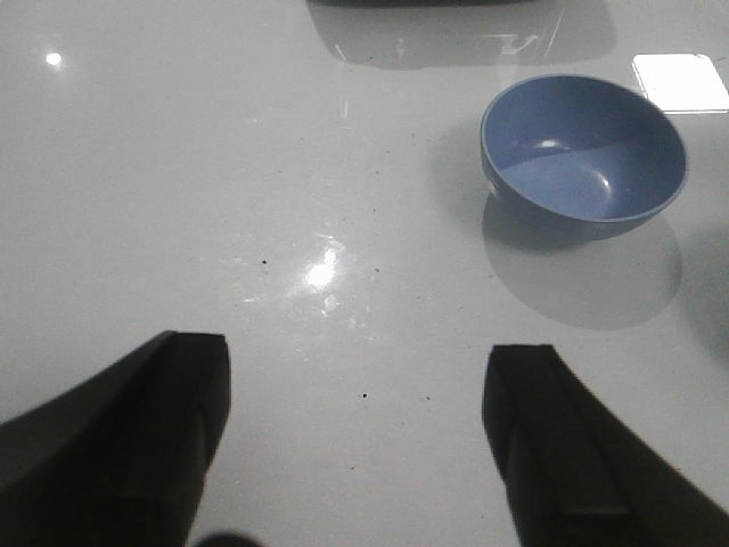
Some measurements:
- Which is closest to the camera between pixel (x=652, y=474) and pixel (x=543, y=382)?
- Pixel (x=652, y=474).
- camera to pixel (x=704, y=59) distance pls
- 503 mm.
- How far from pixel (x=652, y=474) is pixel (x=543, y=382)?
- 23 mm.
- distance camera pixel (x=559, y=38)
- 523 mm.
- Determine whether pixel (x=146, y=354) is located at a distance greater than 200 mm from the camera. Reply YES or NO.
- NO.
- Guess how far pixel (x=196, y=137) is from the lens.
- 456 mm.
